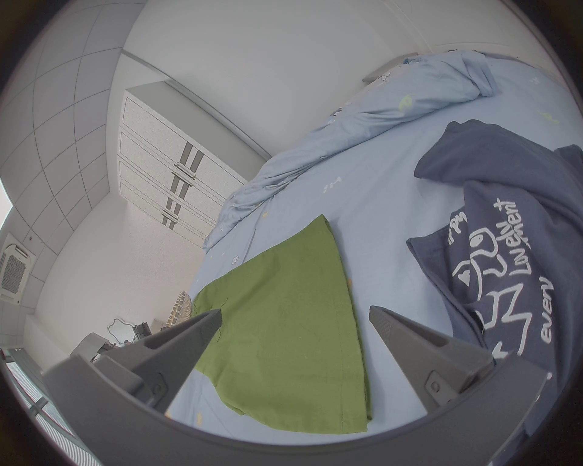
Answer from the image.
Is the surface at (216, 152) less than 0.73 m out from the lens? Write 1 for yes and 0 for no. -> 0
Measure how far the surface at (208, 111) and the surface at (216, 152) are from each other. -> approx. 59.7 cm
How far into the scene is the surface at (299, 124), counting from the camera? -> approx. 130.3 cm
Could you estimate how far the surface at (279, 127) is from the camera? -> approx. 134.7 cm
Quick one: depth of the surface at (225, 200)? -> approx. 136.2 cm
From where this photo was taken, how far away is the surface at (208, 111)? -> approx. 121.5 cm
